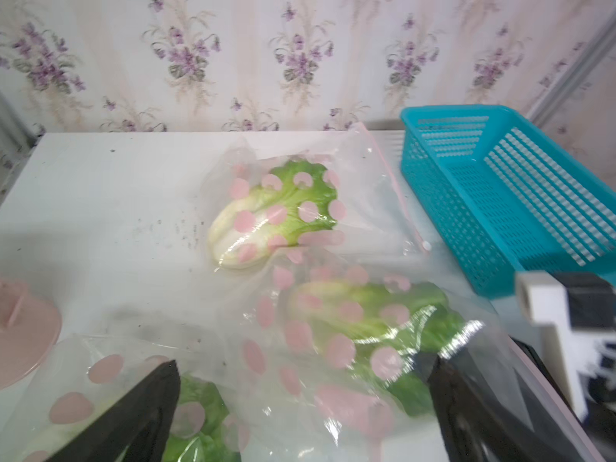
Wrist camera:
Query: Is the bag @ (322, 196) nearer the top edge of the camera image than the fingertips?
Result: Yes.
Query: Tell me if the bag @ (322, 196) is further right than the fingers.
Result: Yes.
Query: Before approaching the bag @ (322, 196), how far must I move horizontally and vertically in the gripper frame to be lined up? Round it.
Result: 0.02 m to the right, 0.03 m down.
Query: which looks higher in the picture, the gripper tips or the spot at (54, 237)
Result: The spot at (54, 237).
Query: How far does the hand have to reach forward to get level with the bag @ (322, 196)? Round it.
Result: 0.26 m.
